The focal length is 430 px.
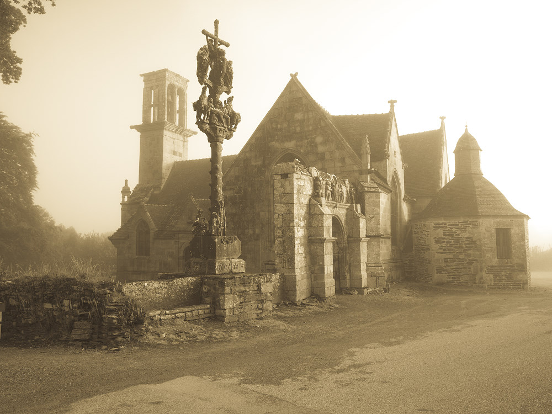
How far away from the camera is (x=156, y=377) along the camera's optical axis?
17.2ft

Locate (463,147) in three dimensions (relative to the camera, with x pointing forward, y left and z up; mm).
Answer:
(21141, -9235, 2924)

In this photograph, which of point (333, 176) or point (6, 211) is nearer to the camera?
point (333, 176)

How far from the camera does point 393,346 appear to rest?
7219mm

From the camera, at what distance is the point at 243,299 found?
8633mm

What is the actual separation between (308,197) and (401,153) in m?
10.6

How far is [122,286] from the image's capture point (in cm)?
702

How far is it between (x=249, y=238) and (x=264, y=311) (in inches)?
315

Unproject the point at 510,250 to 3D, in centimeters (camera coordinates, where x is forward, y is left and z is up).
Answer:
(1762, -965, -180)

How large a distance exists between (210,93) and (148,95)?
24083 mm

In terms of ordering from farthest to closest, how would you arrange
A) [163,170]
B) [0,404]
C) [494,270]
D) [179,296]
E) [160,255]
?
[163,170] → [160,255] → [494,270] → [179,296] → [0,404]

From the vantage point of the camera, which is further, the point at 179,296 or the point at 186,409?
the point at 179,296

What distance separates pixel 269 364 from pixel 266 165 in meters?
12.3

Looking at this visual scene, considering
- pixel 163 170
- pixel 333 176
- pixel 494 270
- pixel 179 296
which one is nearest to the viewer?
pixel 179 296

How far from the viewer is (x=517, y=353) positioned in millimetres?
6688

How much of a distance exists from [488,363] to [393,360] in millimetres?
1306

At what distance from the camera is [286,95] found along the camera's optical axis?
17734 mm

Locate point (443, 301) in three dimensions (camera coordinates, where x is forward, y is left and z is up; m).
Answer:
(13.62, -5.32, -2.99)

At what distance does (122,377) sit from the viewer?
5.14m

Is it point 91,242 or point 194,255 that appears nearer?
point 194,255

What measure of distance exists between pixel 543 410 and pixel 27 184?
96.7 ft

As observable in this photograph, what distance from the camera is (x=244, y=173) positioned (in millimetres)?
17828

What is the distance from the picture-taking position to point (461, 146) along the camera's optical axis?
2128cm
